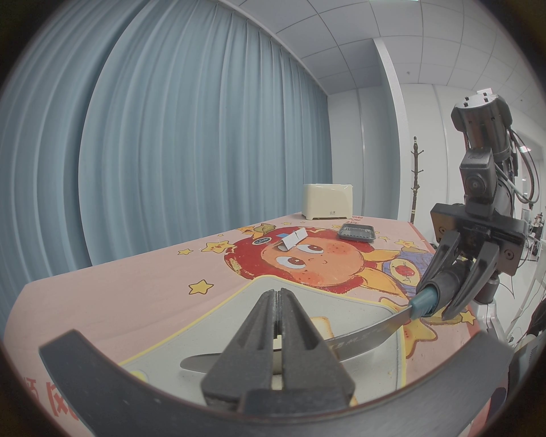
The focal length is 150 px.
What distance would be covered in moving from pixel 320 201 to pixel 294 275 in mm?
464

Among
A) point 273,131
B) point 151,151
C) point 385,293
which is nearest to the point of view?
point 385,293

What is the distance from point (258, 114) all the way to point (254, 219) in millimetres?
962

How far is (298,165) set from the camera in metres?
1.775

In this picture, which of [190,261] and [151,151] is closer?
[190,261]

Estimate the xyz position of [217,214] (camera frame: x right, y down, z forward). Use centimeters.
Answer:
(-38.6, -1.9, 99.0)

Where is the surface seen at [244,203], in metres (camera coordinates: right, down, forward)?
(-0.225, -0.106, 1.145)

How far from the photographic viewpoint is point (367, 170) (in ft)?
7.898

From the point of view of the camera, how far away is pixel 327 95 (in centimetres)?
245.9

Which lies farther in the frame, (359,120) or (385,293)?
(359,120)

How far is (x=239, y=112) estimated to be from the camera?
3.325 feet

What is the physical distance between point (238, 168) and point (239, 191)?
183mm

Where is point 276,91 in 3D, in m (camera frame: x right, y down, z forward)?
(0.032, -1.382, 1.320)

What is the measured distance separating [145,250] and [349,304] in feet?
3.106

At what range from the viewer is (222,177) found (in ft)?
3.226

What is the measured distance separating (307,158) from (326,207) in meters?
1.549

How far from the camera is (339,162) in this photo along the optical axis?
2694mm

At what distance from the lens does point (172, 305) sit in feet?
0.488

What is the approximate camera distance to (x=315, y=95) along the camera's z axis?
2.078m

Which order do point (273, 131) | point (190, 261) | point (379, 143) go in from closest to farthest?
point (190, 261)
point (273, 131)
point (379, 143)

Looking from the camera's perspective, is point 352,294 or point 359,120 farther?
point 359,120

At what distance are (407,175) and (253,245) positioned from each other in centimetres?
222.5

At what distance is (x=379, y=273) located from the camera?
20.8cm
